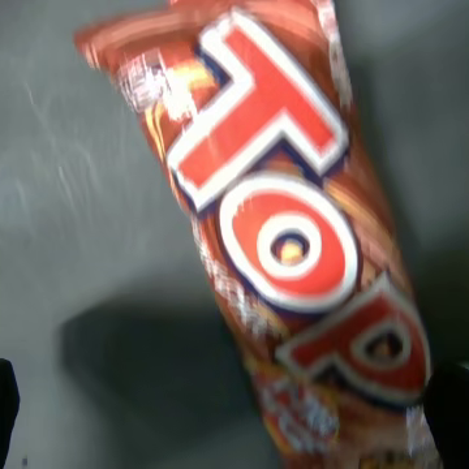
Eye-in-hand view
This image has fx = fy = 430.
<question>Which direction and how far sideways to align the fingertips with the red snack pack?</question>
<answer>Estimate: 0.2 centimeters right.</answer>
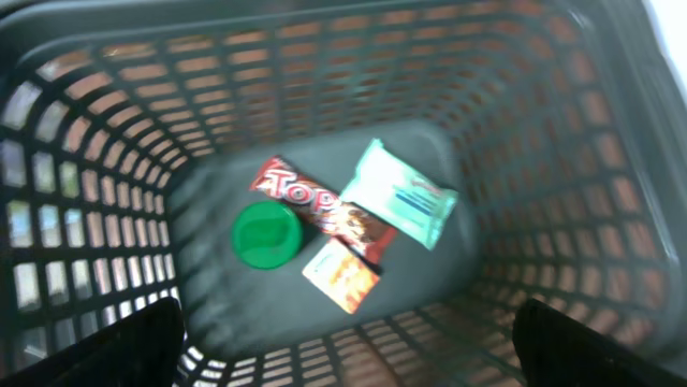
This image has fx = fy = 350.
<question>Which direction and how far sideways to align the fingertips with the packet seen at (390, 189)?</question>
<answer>Estimate: 5.4 centimeters right.</answer>
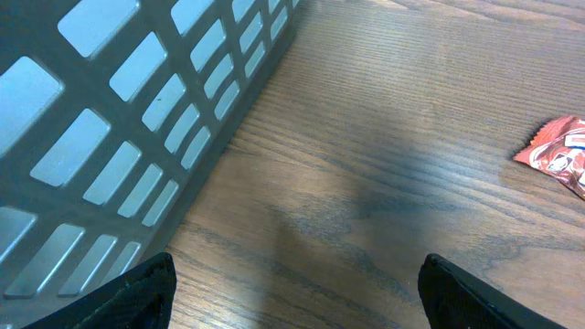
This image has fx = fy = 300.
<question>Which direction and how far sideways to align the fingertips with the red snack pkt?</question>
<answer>Estimate: 17.1 centimeters right.</answer>
